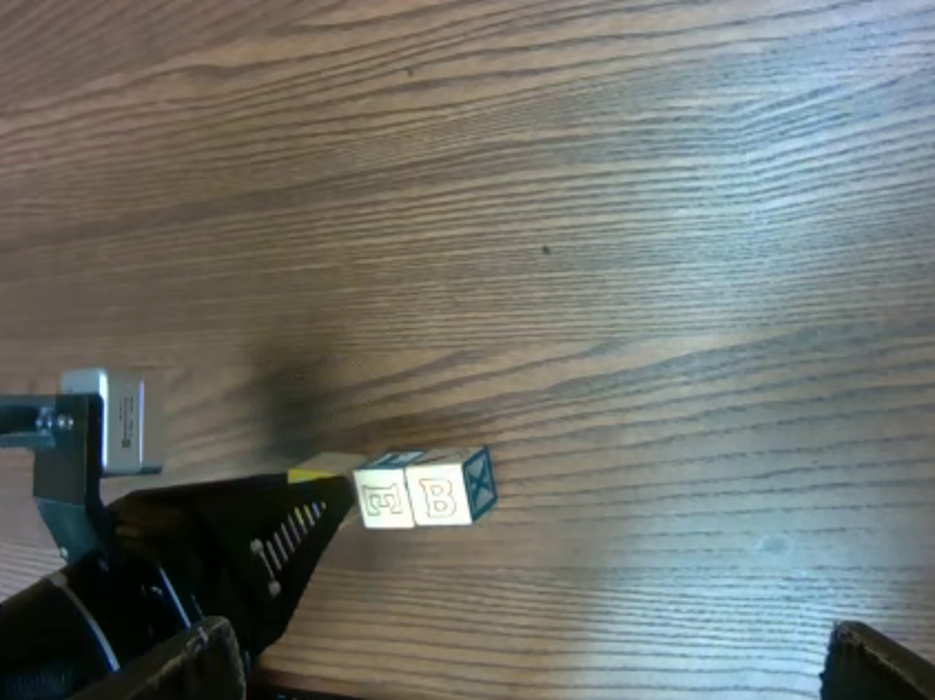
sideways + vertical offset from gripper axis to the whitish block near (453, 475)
Go 1.4 inches to the left and 3.9 inches down.
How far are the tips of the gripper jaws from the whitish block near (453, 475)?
Something like 9.4 inches.
